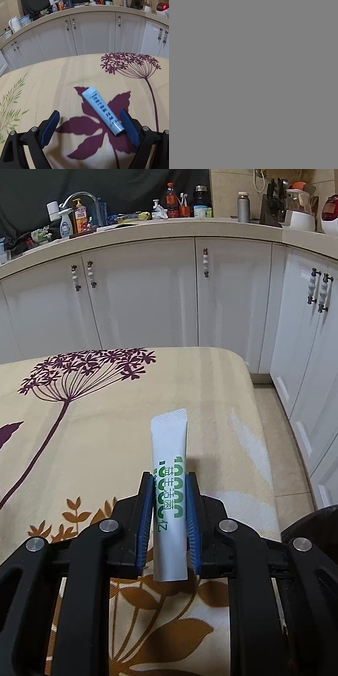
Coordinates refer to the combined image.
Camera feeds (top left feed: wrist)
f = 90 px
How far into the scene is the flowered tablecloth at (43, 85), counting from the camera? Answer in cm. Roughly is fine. 17
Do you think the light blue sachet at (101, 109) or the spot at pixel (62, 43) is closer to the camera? light blue sachet at (101, 109)
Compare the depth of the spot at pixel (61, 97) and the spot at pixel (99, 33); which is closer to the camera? spot at pixel (61, 97)
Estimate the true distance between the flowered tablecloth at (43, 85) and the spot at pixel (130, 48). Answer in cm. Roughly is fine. 102
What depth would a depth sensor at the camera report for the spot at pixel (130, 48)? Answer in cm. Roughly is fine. 85
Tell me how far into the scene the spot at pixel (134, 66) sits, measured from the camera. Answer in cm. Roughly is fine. 17
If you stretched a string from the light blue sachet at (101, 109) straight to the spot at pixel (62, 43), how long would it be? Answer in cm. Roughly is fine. 91
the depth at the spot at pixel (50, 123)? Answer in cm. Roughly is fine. 8
